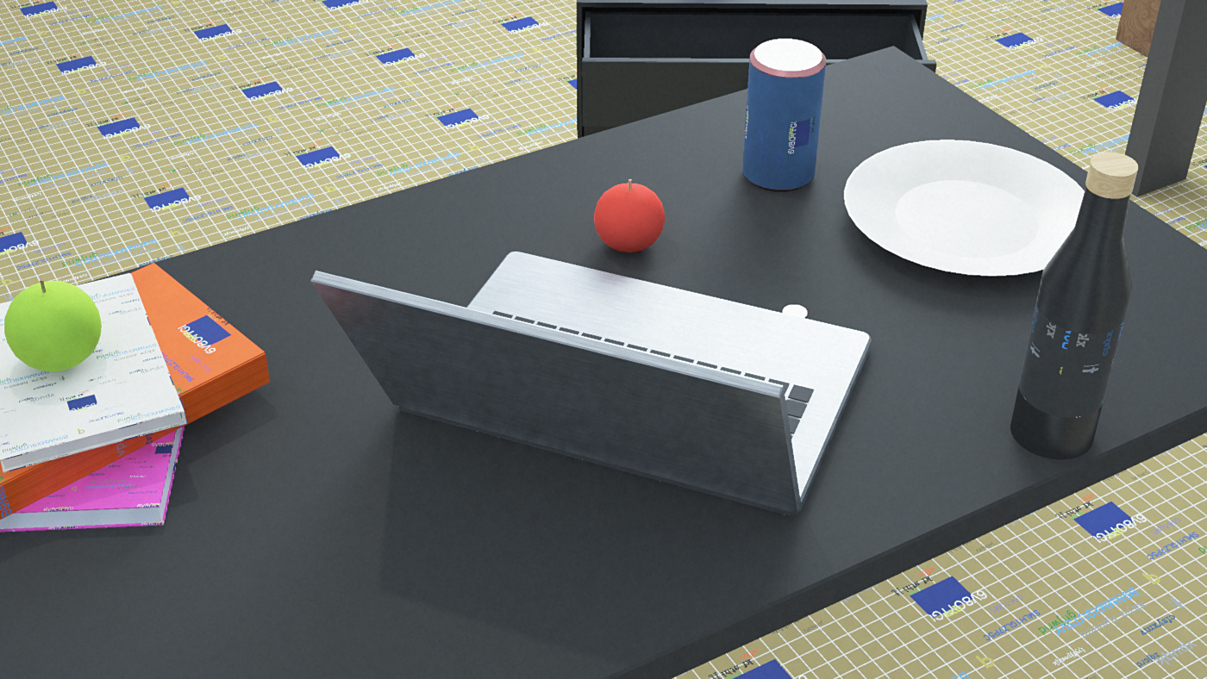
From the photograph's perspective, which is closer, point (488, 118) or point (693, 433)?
point (693, 433)

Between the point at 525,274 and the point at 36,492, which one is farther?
the point at 525,274

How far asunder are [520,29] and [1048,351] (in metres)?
2.75

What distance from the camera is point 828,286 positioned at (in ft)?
4.36

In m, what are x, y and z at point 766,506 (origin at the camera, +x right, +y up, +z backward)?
(0.113, -0.116, -1.114)

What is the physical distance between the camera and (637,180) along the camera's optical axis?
4.781 ft

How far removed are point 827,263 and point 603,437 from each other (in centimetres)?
34.2

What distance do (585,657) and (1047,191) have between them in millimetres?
666

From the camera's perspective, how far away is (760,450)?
1023mm

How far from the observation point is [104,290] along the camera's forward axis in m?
1.22

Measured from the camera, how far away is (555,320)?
1271mm

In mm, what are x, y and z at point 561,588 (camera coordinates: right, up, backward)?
(-28, -164, -1059)

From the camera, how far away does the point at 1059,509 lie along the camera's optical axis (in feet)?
8.09

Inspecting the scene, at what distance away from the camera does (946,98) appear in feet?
5.18

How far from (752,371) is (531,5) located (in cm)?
273.8

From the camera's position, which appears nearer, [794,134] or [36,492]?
[36,492]

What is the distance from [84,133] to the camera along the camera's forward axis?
333.8 cm
